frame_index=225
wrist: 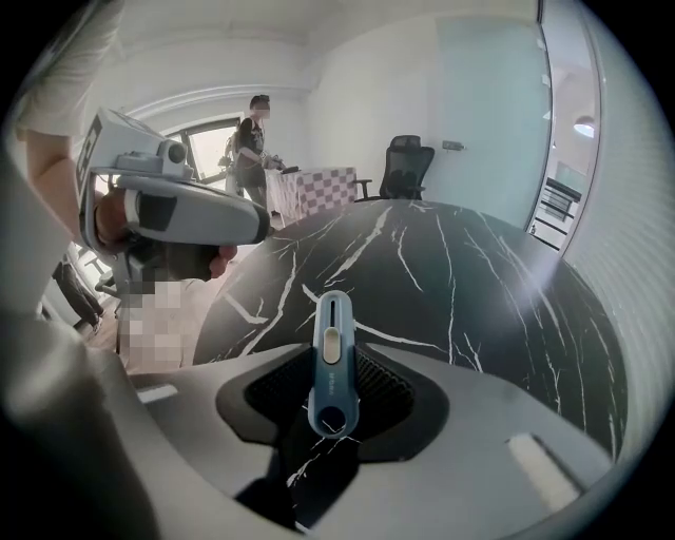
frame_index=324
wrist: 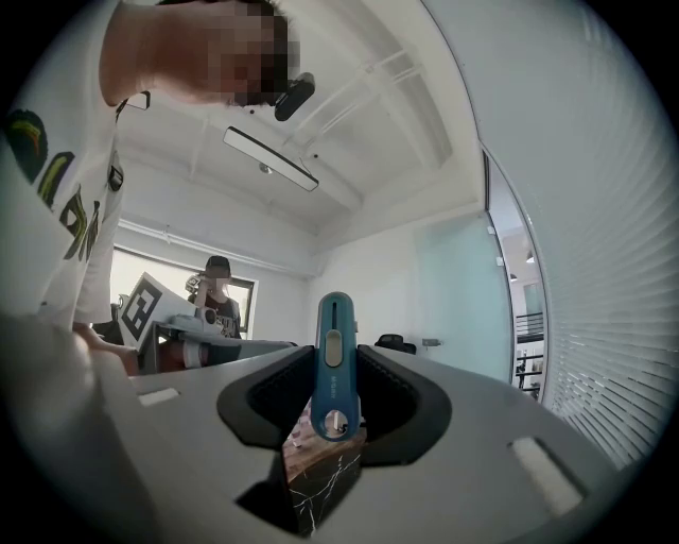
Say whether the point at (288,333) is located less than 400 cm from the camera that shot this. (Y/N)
Y
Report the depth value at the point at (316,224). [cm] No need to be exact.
approx. 361 cm
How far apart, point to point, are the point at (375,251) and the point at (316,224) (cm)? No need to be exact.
approx. 180 cm
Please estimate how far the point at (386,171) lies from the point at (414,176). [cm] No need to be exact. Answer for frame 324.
approx. 46 cm
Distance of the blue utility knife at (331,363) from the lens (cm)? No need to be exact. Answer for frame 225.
approx. 9 cm
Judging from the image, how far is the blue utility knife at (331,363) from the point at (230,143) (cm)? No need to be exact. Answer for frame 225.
approx. 195 cm
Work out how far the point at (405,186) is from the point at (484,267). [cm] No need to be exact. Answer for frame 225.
approx. 156 cm
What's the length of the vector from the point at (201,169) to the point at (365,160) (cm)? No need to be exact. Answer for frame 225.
approx. 259 cm
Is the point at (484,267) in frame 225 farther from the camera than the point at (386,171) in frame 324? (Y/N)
N
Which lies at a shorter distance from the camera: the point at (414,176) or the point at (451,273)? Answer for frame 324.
the point at (451,273)
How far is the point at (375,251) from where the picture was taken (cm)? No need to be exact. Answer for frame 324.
approx. 236 cm
